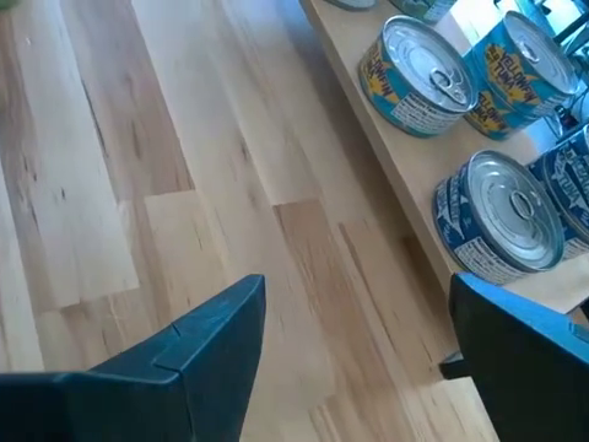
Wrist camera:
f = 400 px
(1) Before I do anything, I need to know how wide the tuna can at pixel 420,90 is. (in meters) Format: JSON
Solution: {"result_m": 0.076}
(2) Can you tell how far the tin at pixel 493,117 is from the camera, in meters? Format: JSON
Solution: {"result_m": 0.326}
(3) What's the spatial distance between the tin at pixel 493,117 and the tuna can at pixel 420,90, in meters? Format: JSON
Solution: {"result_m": 0.100}
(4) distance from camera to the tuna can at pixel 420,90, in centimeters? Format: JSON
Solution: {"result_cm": 26.1}
